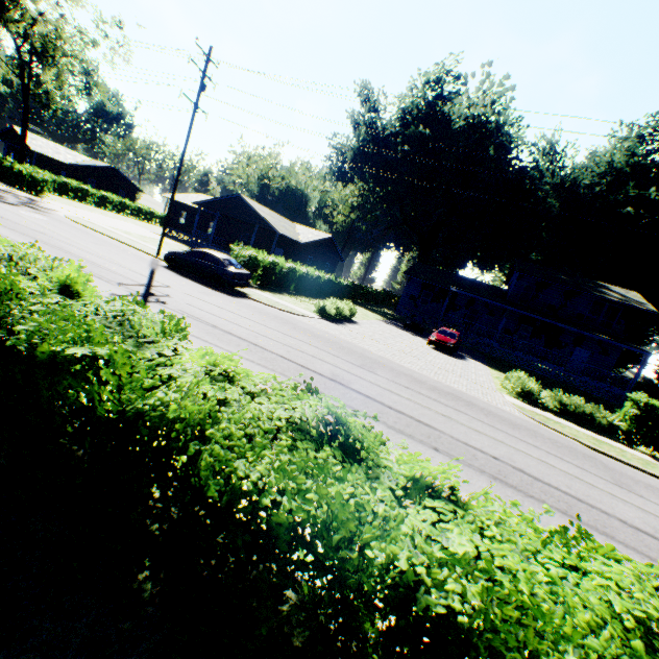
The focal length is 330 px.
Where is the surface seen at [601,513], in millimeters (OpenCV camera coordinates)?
(5737, 3884, 7036)

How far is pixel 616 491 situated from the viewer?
28.4ft

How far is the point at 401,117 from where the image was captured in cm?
4730

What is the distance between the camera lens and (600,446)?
40.8 feet

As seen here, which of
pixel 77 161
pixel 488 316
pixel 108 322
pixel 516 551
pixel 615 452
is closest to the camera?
pixel 516 551

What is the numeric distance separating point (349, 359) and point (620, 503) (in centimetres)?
824

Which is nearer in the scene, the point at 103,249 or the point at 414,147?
the point at 103,249

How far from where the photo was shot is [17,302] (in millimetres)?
3032

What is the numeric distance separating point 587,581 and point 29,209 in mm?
30127

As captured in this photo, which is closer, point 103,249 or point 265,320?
point 265,320

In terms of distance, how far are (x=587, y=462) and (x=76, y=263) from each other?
1844 centimetres

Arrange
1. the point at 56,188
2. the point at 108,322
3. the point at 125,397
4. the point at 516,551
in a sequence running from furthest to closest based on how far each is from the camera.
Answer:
1. the point at 56,188
2. the point at 108,322
3. the point at 125,397
4. the point at 516,551

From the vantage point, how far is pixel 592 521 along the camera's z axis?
6.54 metres

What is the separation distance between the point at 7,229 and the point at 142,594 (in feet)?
55.9

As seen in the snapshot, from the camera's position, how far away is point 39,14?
32.9m

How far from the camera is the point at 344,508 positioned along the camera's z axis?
1725 mm

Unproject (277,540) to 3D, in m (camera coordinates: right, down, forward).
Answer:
(-0.28, 1.15, 1.82)

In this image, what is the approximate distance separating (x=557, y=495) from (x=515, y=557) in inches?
269

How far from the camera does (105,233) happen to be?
22534 mm

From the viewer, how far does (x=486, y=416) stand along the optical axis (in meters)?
11.3

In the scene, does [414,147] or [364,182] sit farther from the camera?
[364,182]

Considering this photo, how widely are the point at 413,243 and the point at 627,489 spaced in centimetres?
5943

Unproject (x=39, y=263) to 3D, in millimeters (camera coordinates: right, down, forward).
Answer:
(-3529, -806, 4057)
